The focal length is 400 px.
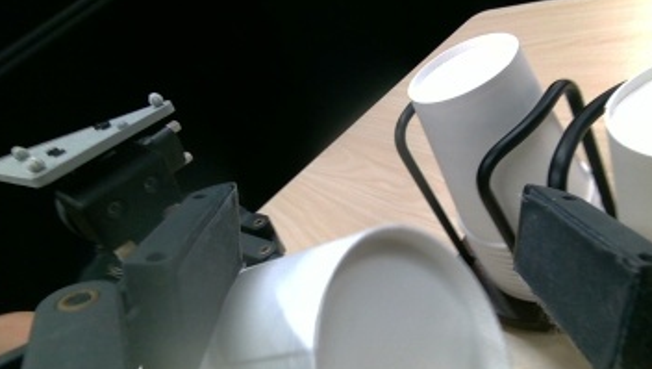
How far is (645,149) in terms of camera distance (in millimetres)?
106

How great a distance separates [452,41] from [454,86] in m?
0.502

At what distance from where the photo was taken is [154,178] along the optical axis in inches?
7.32

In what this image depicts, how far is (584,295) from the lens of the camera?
6.9cm

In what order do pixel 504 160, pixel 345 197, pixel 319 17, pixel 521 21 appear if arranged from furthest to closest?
1. pixel 319 17
2. pixel 521 21
3. pixel 345 197
4. pixel 504 160

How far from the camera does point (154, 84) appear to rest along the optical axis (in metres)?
0.987

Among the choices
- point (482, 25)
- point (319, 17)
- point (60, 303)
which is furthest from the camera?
point (319, 17)

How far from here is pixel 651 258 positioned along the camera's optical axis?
6.0cm

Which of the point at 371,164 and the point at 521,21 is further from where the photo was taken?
the point at 521,21

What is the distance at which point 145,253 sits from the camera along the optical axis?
0.225 ft

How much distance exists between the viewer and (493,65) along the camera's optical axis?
17.1 centimetres

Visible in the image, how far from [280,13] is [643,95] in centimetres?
97.3

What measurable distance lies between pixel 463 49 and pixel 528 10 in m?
0.439

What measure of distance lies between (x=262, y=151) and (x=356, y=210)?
702 mm

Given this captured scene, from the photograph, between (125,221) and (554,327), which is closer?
(125,221)

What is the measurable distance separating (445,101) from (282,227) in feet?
1.141

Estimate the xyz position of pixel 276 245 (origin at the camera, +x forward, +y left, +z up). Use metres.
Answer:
(0.169, 0.020, -0.025)

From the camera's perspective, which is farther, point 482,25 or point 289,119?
point 289,119

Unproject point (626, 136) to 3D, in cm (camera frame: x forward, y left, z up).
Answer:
(11.4, -8.8, 1.4)

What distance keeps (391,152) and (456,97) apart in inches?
12.06

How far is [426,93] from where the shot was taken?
186mm

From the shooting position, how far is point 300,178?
559 mm

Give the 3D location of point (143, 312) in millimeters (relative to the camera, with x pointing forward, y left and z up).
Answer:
(66, 30, -21)
